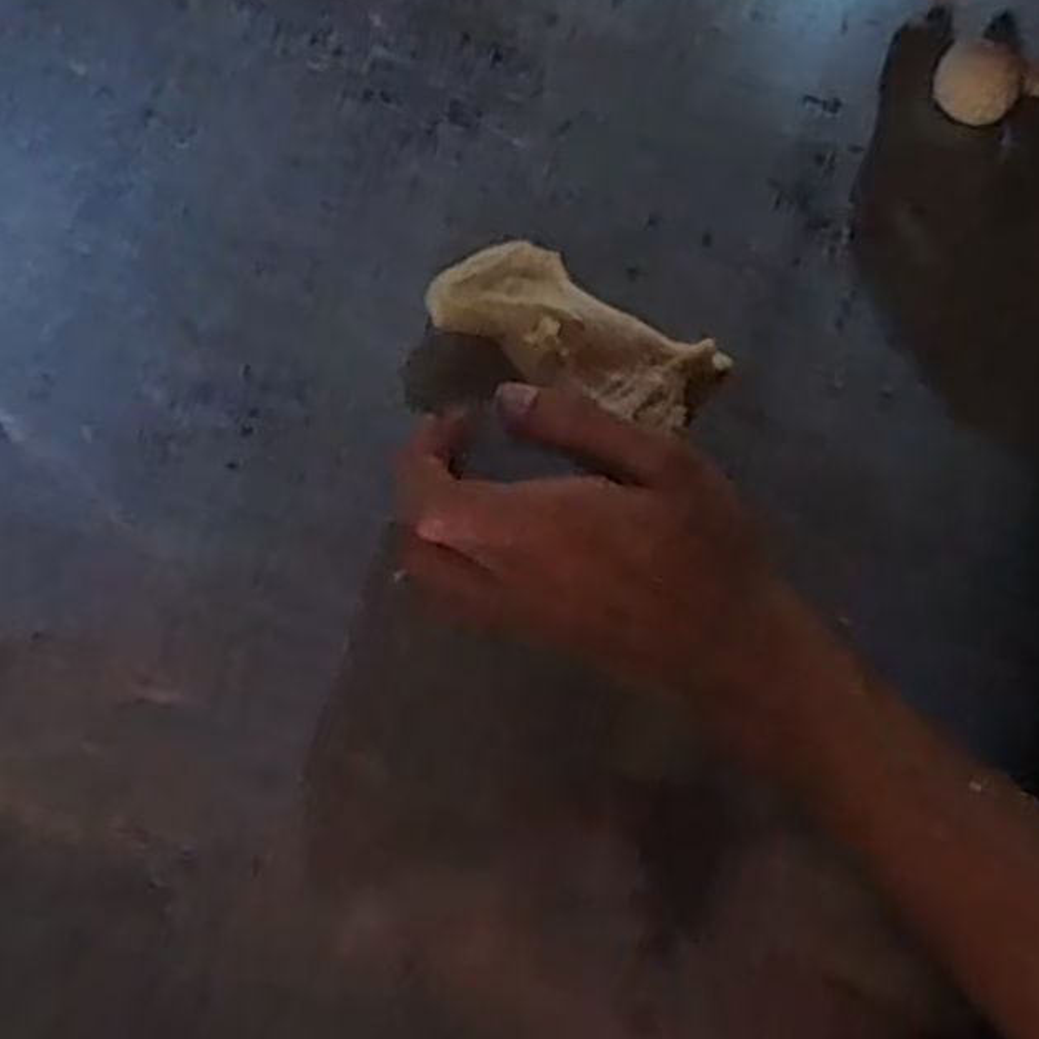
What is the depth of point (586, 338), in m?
0.460
